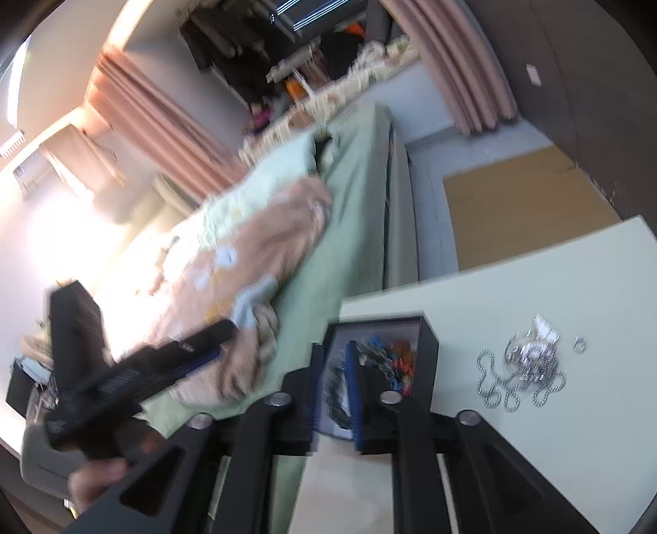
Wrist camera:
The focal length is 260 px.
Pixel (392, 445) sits 59 mm from the camera.
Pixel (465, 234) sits 889 mm from the camera.
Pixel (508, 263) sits 241 mm from the camera.
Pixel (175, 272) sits 1194 mm from the camera.
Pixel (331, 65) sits 1412 mm from the camera.
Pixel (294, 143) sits 905 mm from the camera.
